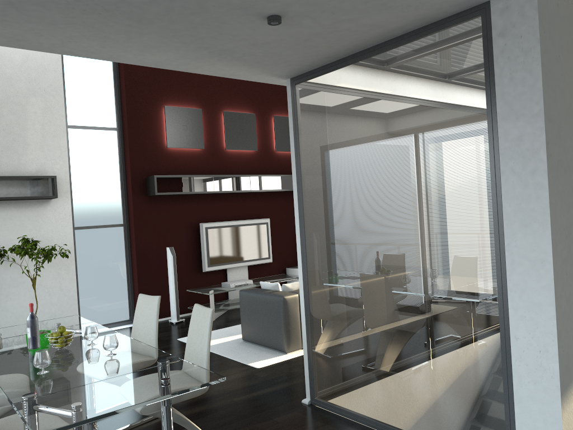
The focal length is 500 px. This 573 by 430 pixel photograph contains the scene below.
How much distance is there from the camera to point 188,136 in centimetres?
822

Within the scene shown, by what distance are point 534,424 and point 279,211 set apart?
7.03 metres

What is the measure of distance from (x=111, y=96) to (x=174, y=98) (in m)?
0.98

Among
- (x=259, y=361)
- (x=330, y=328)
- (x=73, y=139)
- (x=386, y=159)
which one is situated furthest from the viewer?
(x=73, y=139)

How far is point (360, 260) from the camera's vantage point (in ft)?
11.8

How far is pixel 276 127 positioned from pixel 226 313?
3602 millimetres

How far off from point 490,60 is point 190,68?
6.74ft

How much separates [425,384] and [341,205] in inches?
53.9

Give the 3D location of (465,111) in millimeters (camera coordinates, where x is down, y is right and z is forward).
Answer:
(-605, 1046, 2893)

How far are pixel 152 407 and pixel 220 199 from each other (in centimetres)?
571

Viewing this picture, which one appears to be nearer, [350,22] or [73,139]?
[350,22]

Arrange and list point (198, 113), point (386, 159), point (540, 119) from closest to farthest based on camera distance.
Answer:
point (540, 119) → point (386, 159) → point (198, 113)

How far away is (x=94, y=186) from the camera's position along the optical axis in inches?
296

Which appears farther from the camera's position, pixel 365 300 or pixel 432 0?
pixel 365 300

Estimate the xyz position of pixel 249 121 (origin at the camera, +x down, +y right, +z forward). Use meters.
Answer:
(-1.69, -0.68, 9.01)

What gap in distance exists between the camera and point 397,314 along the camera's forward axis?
11.1ft

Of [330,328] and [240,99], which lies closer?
[330,328]

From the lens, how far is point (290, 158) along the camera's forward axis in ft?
31.7

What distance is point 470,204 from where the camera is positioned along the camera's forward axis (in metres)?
2.90

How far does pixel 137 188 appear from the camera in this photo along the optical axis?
771cm

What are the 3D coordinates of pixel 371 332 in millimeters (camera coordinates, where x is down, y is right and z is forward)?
(845, 608, 3562)

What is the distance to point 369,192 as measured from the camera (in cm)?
351

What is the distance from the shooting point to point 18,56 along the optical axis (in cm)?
672
